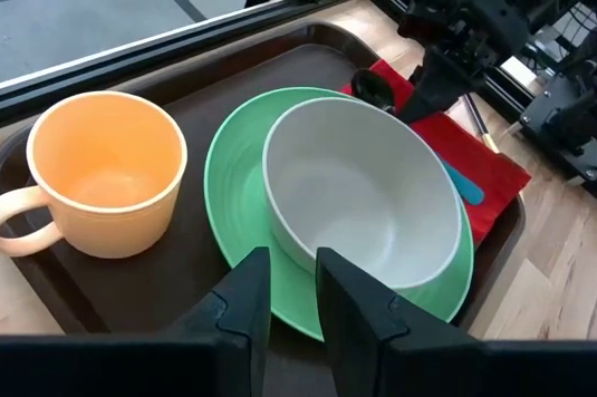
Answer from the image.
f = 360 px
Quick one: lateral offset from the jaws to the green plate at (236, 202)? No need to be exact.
left 36 mm
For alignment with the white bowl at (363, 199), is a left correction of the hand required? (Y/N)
N
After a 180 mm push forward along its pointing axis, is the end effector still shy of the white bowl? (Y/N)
Y
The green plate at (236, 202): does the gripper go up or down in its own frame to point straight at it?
down
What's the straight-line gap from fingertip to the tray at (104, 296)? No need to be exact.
201 mm
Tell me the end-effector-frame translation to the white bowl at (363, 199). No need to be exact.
right 85 mm, down 61 mm, forward 239 mm
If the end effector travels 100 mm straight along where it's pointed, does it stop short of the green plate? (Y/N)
Y
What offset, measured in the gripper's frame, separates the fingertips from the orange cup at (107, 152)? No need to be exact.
left 128 mm, up 0 mm, forward 168 mm
